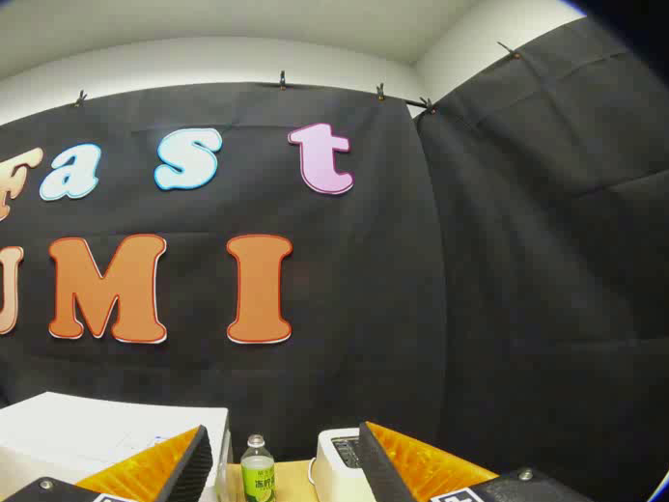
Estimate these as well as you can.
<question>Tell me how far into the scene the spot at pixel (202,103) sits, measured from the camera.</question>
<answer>Approx. 85.8 centimeters.</answer>
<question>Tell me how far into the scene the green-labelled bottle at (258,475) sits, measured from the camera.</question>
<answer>Approx. 38.8 centimeters.</answer>
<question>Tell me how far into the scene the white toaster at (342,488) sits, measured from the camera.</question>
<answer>Approx. 35.7 centimeters.</answer>
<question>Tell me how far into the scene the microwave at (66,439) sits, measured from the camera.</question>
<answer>Approx. 22.5 centimeters.</answer>
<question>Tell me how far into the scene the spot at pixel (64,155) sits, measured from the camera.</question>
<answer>Approx. 67.2 centimeters.</answer>
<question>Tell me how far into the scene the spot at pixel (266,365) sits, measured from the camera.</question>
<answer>Approx. 72.7 centimeters.</answer>
